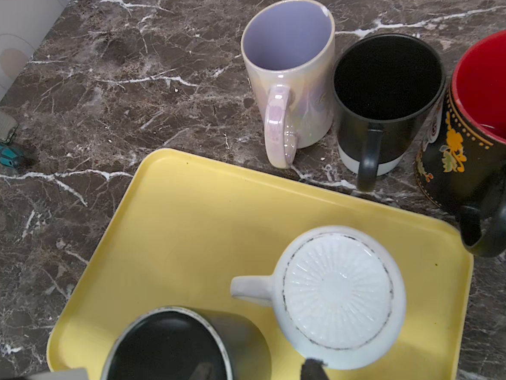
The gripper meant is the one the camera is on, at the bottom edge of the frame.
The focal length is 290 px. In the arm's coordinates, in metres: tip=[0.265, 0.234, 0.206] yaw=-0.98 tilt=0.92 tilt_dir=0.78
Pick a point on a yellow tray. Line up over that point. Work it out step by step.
Yellow tray: at (203, 206)
Where the gripper would land: (306, 360)
Error right in the picture ≈ -0.110 m
Error up in the picture ≈ 0.157 m
Picture right, in the arm's axes = (cos(yaw), sin(yaw)) = (cos(-0.98), sin(-0.98)) = (0.557, -0.830)
Picture up, in the arm's axes = (-sin(yaw), cos(yaw)) = (0.830, 0.557)
Move = error right · picture right + error up · picture up = -0.110 · (0.557, -0.830) + 0.157 · (0.830, 0.557) = (0.069, 0.179) m
Target = tip + move = (0.265, 0.234) + (0.069, 0.179) = (0.334, 0.413) m
Distance to move = √(0.069² + 0.179²) = 0.192 m
Lined up before moving (within 0.02 m)? 0.192 ≥ 0.02, so no
